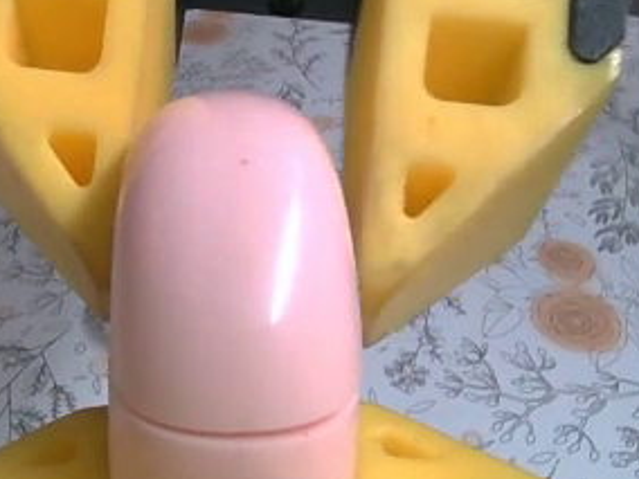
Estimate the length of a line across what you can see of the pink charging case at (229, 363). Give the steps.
True size ~ 1.9 cm
Edge pixels: (112, 361), (359, 367)
Apparent size = sqrt((359 - 112)**2 + (367 - 361)**2) = 247 px
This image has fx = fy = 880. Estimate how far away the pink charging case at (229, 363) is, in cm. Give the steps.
Depth = focal length * true size / apparent size = 880 * 1.9 / 247 = 6.8 cm
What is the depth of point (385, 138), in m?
0.09
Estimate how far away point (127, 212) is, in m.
0.07
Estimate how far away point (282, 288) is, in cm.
6.4
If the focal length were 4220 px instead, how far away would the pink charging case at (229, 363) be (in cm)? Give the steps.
Depth = focal length * true size / apparent size = 4220 * 1.9 / 247 = 32.5 cm
